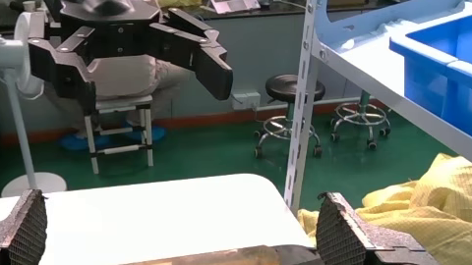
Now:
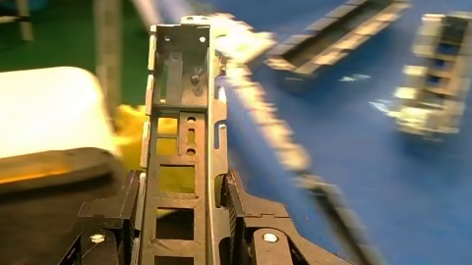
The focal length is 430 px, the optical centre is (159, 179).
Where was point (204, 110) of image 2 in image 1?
moved
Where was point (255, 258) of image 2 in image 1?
on the gripper
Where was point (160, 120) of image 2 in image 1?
moved
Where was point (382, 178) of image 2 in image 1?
out of view
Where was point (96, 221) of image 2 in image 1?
on the gripper
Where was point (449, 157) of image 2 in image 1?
out of view
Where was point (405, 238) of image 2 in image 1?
out of view
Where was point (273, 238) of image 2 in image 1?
on the gripper
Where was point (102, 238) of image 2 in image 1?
on the gripper
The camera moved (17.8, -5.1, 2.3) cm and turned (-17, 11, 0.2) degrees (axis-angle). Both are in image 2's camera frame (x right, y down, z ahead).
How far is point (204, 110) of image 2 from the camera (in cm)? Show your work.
Match in image 1: it moved, so can't triangulate
Estimated depth ≈ 15.9 cm
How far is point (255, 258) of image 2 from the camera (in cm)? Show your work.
Match in image 1: it moves with the camera, so can't triangulate
Estimated depth ≈ 10.0 cm
